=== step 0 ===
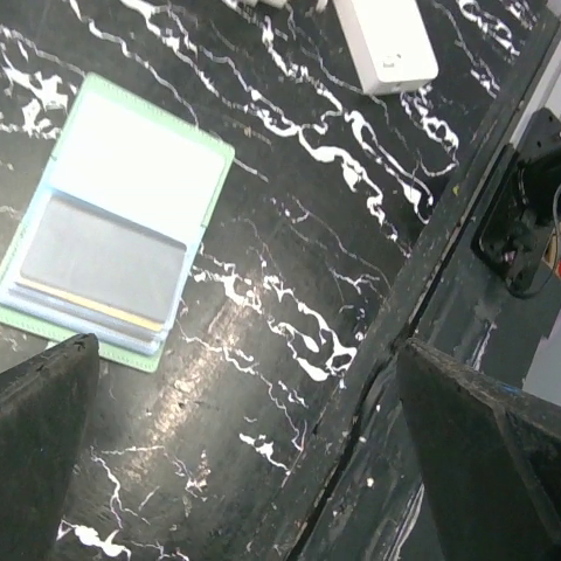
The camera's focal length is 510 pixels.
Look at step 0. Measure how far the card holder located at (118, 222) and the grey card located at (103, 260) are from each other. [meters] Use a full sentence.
Taking depth into account, the card holder located at (118, 222) and the grey card located at (103, 260) are 0.026 meters apart.
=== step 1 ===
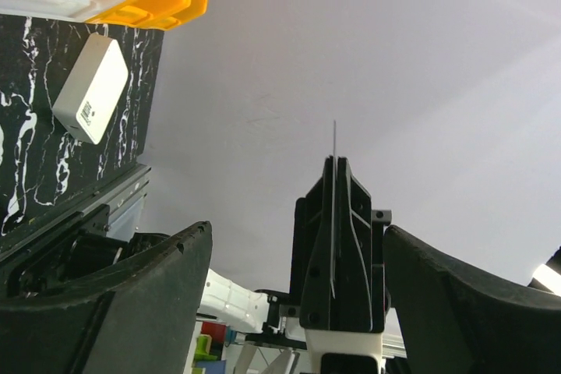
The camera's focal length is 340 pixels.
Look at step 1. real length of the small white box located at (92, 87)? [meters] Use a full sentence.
The longest side of the small white box located at (92, 87) is approximately 0.110 meters.
